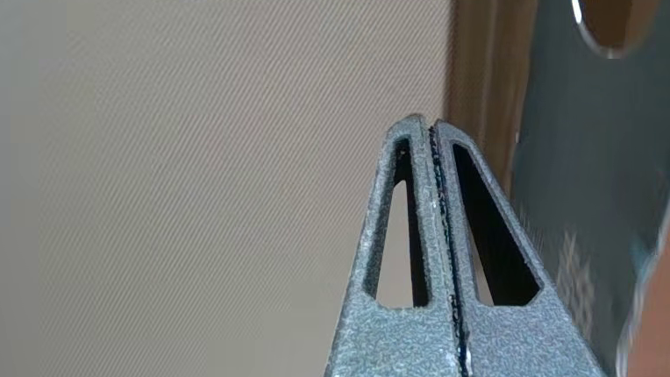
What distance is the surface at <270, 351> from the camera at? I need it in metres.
0.26

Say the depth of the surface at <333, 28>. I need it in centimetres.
20

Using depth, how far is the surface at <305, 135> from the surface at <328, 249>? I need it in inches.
2

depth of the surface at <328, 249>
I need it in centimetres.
24

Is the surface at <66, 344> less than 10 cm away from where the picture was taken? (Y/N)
N.

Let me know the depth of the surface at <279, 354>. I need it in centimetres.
26

